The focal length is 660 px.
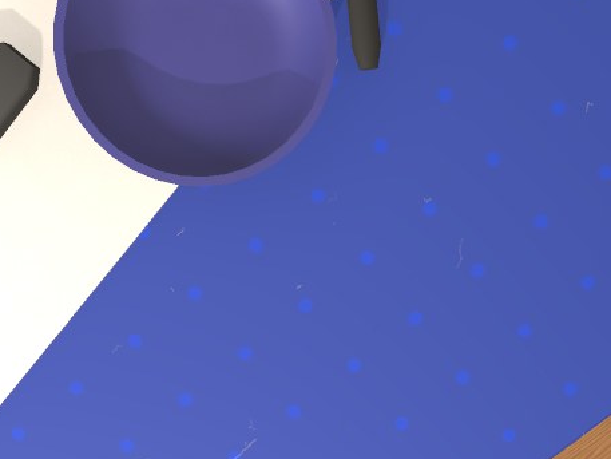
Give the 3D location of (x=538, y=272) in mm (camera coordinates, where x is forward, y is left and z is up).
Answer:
(223, -81, -15)

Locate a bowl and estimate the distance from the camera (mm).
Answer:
(194, 42), 216 mm

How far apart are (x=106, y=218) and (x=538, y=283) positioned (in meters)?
0.150

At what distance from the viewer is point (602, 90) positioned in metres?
0.214

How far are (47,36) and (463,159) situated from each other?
0.471ft

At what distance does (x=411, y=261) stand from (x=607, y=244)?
0.068m

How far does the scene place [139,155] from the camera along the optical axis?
0.685 ft

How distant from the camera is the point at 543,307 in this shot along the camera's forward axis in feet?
0.737

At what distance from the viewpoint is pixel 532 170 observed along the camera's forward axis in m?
0.219

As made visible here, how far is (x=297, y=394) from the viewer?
0.234 metres

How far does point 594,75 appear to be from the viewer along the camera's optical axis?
0.214 m

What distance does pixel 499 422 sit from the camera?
0.231m

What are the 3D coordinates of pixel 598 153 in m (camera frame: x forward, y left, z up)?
(0.217, -0.099, 0.026)

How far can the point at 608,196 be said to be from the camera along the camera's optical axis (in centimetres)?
21.8
